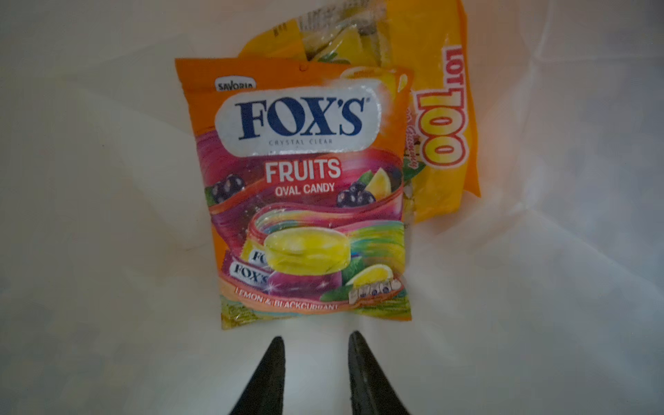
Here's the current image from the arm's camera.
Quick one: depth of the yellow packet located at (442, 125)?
~15.1 centimetres
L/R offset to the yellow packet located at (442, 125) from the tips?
right 8.3 centimetres
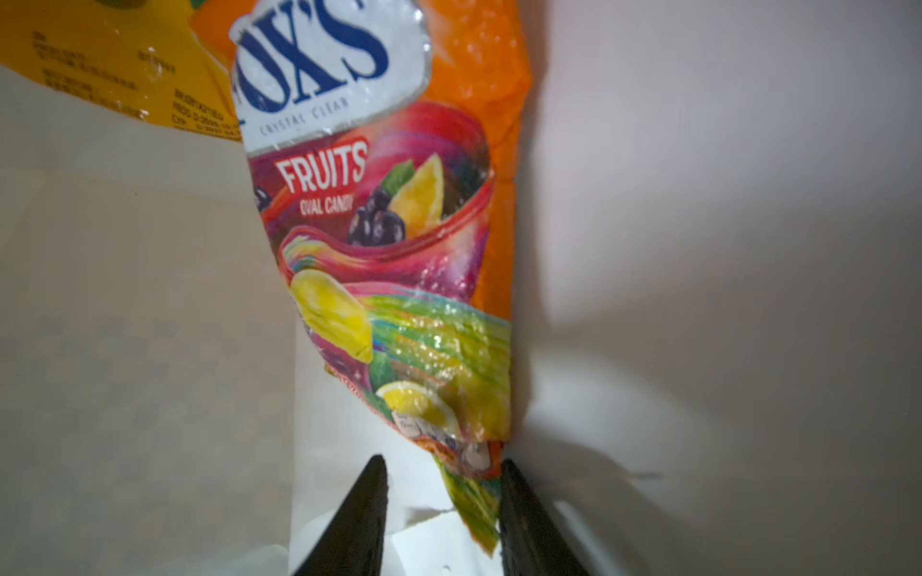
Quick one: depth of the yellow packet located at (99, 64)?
~11.2 centimetres
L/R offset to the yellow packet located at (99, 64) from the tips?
left 11.7 centimetres
